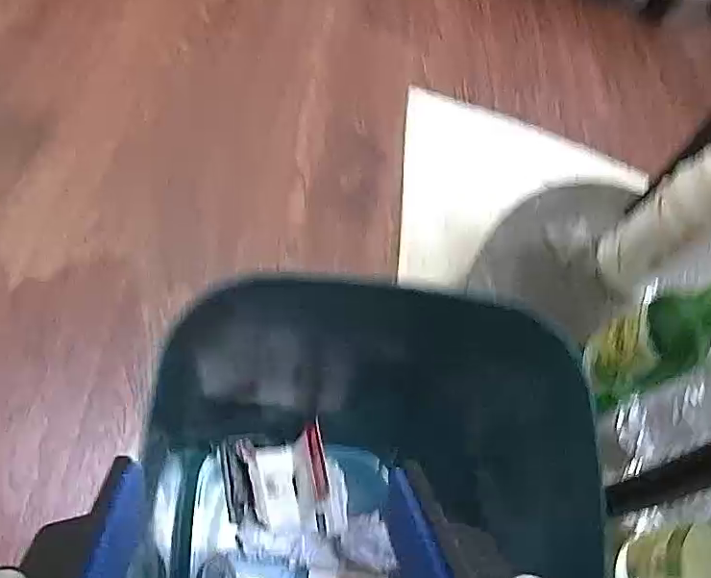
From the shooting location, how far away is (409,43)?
2.752 feet

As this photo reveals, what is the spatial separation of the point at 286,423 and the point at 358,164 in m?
0.343

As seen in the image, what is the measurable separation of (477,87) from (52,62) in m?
0.595

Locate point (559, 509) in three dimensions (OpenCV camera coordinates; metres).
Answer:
(0.118, 0.119, 0.300)

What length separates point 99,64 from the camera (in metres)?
0.674

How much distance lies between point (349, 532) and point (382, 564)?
0.043 m

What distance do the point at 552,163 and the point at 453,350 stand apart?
54.1cm

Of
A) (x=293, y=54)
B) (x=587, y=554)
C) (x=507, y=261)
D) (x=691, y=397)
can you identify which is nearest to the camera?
(x=587, y=554)

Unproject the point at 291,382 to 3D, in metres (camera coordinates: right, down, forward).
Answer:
(-0.043, 0.064, 0.402)

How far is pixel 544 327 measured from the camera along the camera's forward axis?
1.011ft

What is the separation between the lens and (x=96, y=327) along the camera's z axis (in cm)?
52.6

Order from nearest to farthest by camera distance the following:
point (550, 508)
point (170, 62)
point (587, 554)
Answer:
point (587, 554) < point (550, 508) < point (170, 62)

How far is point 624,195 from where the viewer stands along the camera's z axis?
602 mm

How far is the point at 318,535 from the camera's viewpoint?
47.0cm

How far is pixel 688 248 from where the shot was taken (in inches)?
17.93

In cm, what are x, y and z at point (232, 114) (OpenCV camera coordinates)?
(-14.5, -21.3, 68.6)

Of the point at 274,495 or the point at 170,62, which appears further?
the point at 170,62

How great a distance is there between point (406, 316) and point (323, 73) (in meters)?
0.537

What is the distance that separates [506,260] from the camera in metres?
0.518

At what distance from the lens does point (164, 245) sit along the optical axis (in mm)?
584

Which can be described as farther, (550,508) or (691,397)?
(691,397)

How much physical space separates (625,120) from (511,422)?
0.764m
